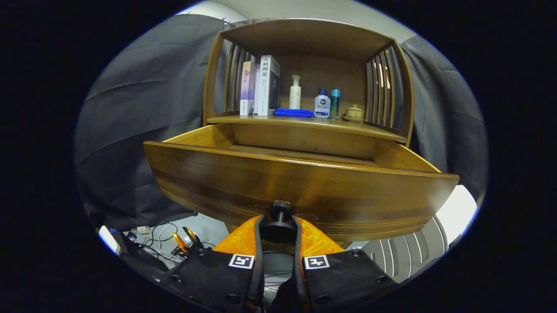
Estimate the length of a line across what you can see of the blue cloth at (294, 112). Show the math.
Physical size ≈ 13.4 cm
Opposite edges: (274, 111), (313, 114)
Size in the image = √((313 − 274)² + (114 − 111)²) = 39 px
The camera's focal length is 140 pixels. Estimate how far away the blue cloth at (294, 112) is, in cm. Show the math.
Distance = focal length × physical size / size in the image = 140 × 13.4 / 39 = 48.1 cm
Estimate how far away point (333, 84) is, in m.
0.524
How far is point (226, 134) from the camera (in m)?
0.423
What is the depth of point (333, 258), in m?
0.061
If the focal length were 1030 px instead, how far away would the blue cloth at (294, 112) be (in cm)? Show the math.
Distance = focal length × physical size / size in the image = 1030 × 13.4 / 39 = 353.9 cm
